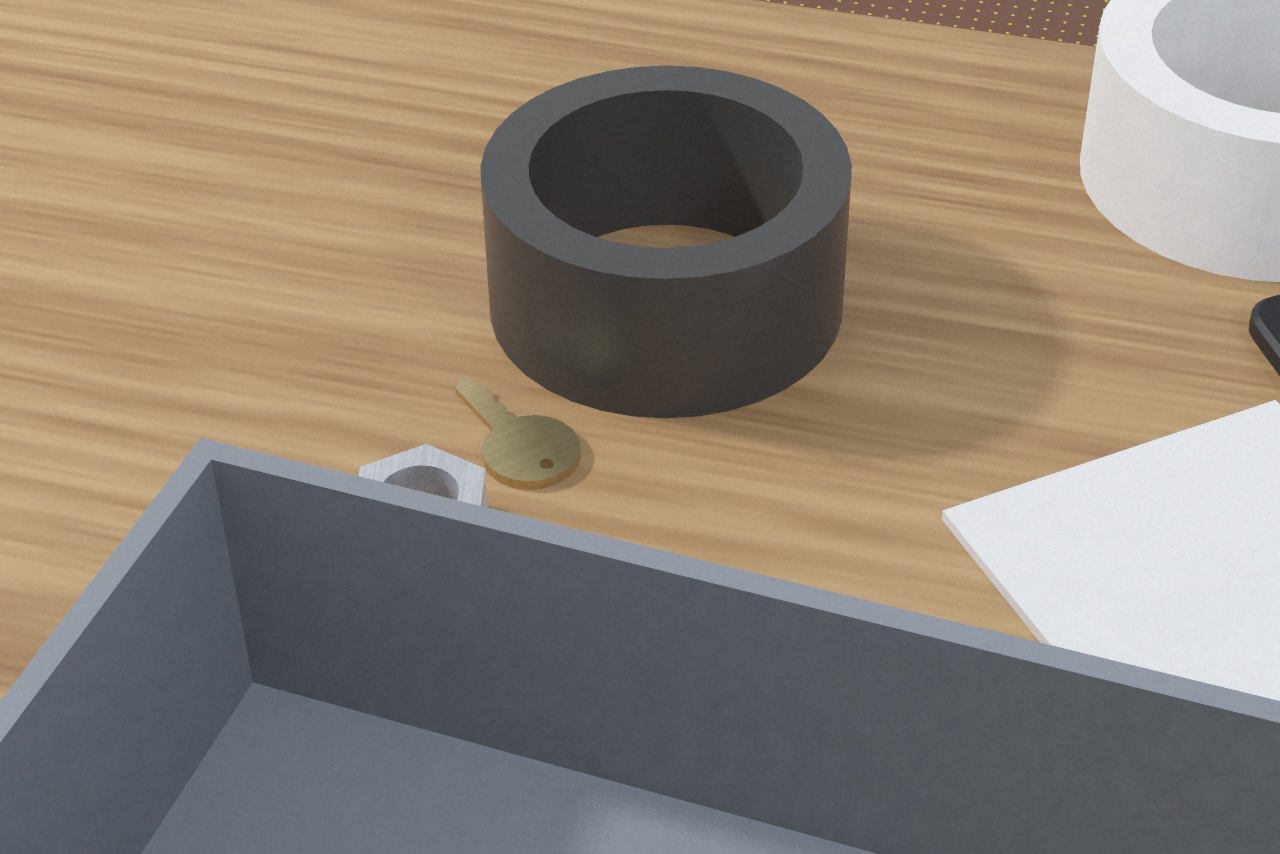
What distance is the key near (521, 442) from the camera at in metres?
Answer:
0.588 m
Tell me how far into the scene the tile near (1149, 553) sits, measured from the camera. Use metres.
Answer:
0.554 m
What's the distance from my viewpoint to point (1054, 13) in metres?
Answer:
2.047 m
Give me the range from the camera to point (510, 186). Use metres.
Answer:
0.600 m
How far off is the tile near (1149, 553) from point (715, 767) in metres?
Answer:
0.139 m
